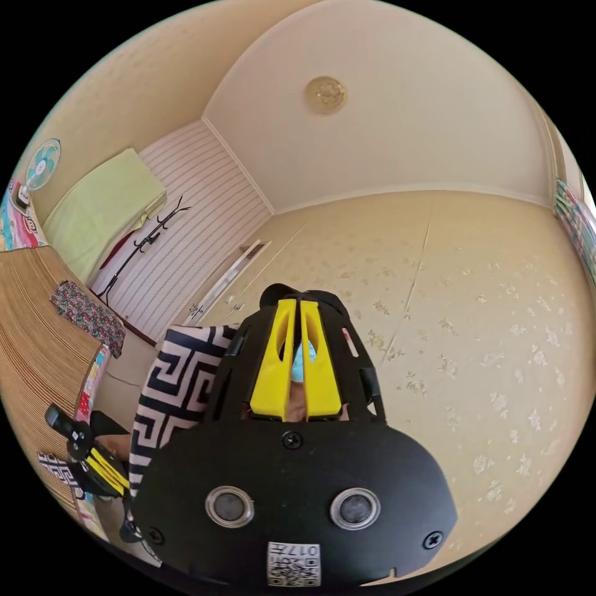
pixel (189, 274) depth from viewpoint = 2.12 m
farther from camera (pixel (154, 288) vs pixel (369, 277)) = Pixel (154, 288)
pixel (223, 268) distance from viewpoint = 2.20 m
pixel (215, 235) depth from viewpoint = 2.22 m
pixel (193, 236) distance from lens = 2.03 m
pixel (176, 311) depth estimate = 2.10 m
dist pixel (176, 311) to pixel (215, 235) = 1.22 m
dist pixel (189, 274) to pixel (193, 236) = 0.54 m
